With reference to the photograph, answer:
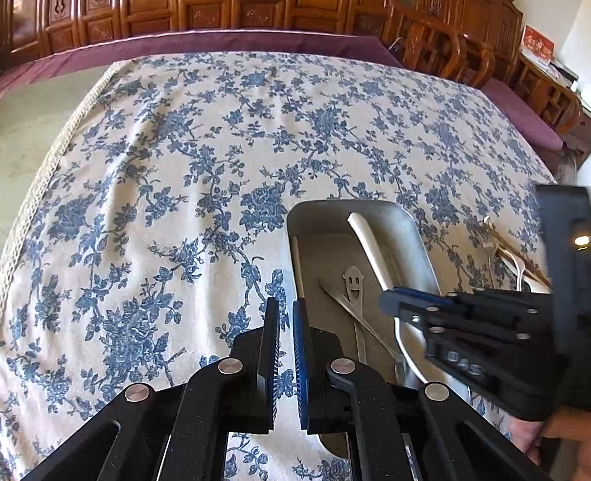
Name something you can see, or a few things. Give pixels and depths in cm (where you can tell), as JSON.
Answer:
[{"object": "tray", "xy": [410, 232], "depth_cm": 27.2}, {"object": "spoon handle", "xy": [368, 242]}]

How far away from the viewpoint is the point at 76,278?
0.786ft

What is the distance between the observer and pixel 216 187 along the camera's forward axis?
33.0cm

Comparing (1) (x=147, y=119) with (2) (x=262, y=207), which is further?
(1) (x=147, y=119)

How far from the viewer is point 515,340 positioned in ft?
0.386

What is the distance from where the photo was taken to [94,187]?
30.7cm

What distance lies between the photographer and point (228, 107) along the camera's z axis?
16.77 inches

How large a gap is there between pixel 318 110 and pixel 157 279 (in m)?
0.355

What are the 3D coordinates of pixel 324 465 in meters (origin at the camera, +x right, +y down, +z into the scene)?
(0.024, 0.175, 0.186)

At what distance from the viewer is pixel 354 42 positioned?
0.992 meters

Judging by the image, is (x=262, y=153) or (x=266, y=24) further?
(x=266, y=24)

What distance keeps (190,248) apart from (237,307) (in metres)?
0.077

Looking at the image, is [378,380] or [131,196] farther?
[131,196]

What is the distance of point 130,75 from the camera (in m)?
0.472

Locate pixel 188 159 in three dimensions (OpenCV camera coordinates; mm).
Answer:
(-133, -101, 350)

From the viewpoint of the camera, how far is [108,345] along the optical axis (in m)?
0.213

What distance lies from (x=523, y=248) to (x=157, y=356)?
47.5 centimetres

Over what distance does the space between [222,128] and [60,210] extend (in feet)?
0.806
